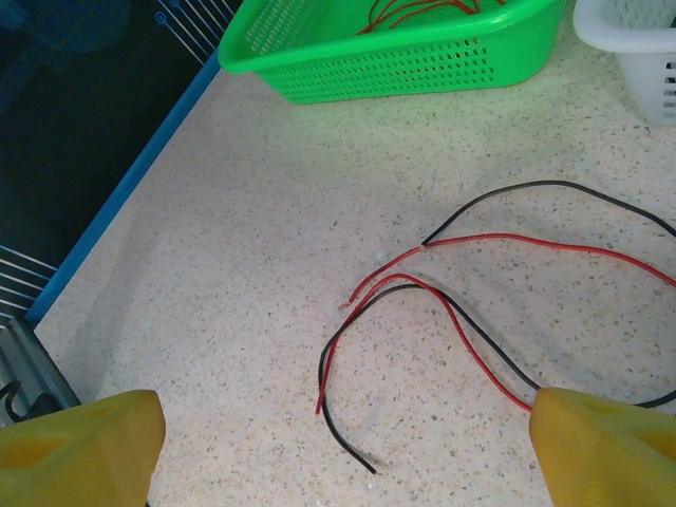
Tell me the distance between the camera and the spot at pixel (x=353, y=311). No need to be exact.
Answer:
The camera sees the spot at pixel (x=353, y=311) at a depth of 339 mm.
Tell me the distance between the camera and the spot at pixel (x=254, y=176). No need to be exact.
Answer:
The camera sees the spot at pixel (x=254, y=176) at a depth of 492 mm.
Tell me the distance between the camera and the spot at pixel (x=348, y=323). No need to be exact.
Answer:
The camera sees the spot at pixel (x=348, y=323) at a depth of 335 mm.
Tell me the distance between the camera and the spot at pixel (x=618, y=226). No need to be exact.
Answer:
The camera sees the spot at pixel (x=618, y=226) at a depth of 271 mm.
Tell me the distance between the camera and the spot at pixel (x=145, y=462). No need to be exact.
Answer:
The camera sees the spot at pixel (x=145, y=462) at a depth of 87 mm.
